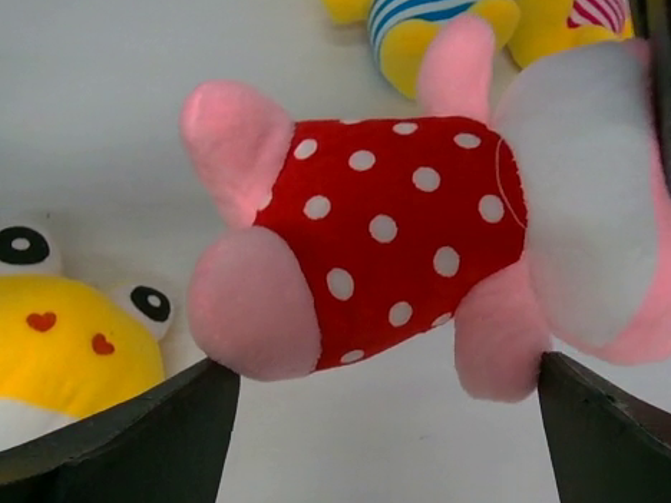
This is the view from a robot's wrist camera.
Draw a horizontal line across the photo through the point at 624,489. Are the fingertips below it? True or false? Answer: false
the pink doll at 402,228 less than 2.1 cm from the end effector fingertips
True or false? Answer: false
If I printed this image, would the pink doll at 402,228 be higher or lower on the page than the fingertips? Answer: higher
